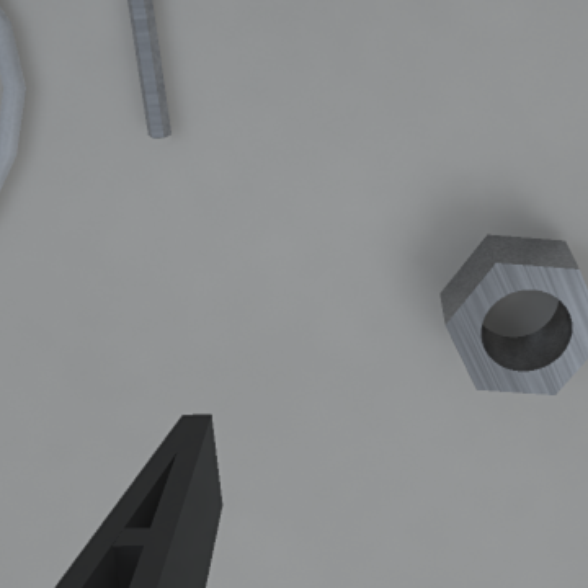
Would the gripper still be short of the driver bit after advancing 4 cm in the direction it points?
Yes

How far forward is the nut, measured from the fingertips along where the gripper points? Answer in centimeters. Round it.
9 cm

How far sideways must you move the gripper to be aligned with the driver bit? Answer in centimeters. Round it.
6 cm left

